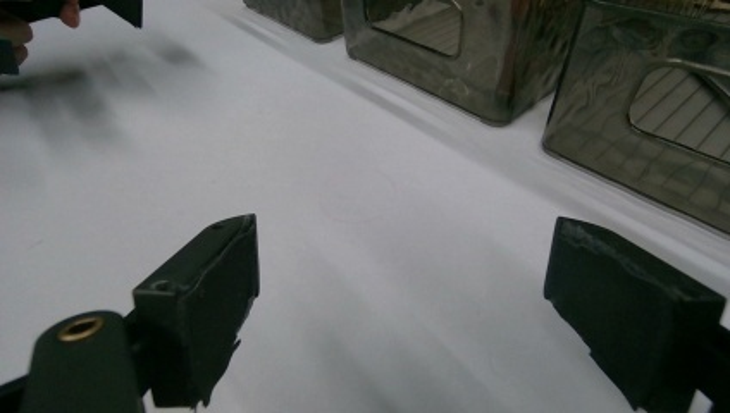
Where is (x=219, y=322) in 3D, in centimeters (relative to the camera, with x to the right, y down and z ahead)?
(-2.8, 2.2, 7.2)

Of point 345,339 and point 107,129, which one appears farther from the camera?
point 107,129

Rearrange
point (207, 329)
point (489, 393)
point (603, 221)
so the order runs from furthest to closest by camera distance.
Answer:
point (603, 221), point (489, 393), point (207, 329)

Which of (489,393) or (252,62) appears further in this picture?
(252,62)

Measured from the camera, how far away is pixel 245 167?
0.21 m

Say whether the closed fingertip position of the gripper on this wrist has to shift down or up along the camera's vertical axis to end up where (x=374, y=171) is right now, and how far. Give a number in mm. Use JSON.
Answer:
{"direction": "up", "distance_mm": 25}

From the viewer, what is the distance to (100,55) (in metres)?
0.35

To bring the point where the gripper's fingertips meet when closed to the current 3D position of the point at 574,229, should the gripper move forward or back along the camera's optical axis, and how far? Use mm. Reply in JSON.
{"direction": "back", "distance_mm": 28}

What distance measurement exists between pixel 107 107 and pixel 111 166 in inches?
3.15

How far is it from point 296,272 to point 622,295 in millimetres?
120

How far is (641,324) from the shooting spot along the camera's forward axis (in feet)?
0.22

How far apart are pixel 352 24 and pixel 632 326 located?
0.26m

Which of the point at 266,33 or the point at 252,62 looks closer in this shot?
the point at 252,62

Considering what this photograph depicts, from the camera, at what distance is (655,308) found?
6.4 cm

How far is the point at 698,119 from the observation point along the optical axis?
8.16 inches

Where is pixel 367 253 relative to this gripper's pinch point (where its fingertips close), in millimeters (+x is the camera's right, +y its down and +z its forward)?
(-7, 14, 53)

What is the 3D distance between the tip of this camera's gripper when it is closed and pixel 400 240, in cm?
5.7

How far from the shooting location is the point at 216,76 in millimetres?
296

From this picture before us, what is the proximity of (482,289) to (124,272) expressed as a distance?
0.16 meters

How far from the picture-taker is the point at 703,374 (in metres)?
0.06

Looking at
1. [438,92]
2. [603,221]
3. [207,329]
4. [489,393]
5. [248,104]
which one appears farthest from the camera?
[248,104]

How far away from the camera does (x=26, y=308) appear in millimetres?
162

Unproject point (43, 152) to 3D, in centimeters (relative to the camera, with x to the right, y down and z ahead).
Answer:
(-21.1, -3.6, 24.5)

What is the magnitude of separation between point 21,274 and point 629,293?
237 millimetres

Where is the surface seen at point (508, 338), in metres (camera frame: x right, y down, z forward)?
(0.052, 0.047, 0.134)

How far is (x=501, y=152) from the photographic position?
0.666 feet

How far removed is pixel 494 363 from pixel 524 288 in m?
0.03
